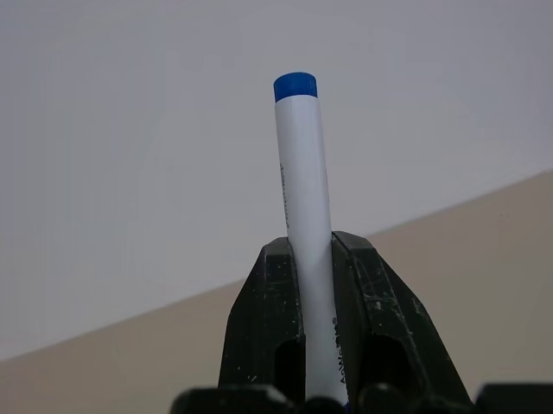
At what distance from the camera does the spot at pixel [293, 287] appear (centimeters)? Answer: 6.8 cm
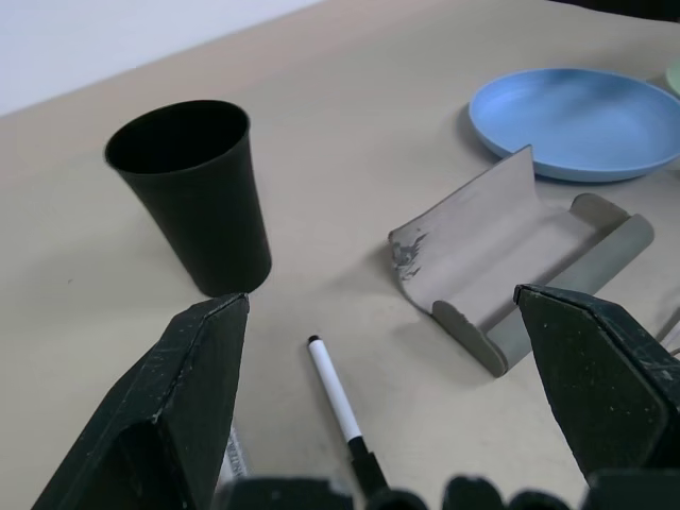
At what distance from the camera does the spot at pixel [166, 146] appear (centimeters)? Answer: 25.6 cm
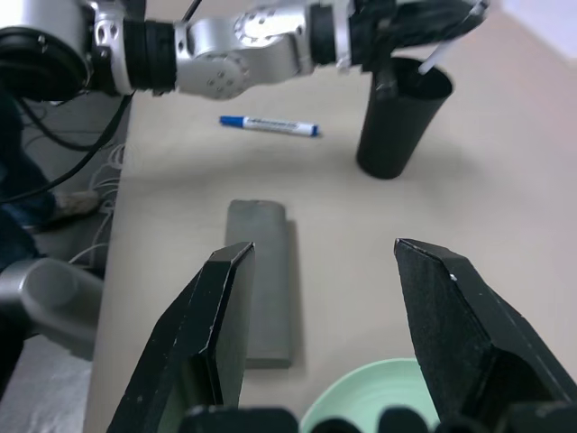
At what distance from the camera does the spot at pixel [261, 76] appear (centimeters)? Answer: 29.9 cm
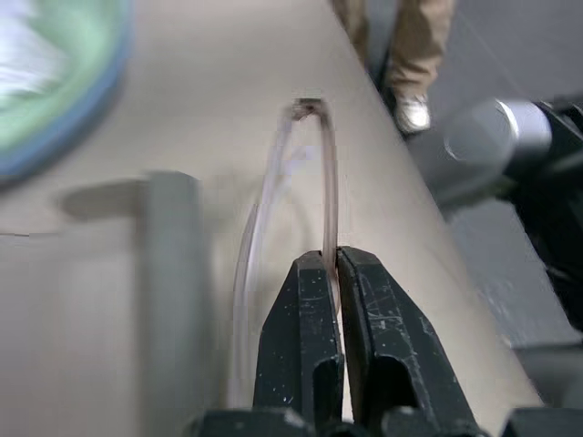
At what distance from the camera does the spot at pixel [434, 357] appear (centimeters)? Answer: 6.1 cm
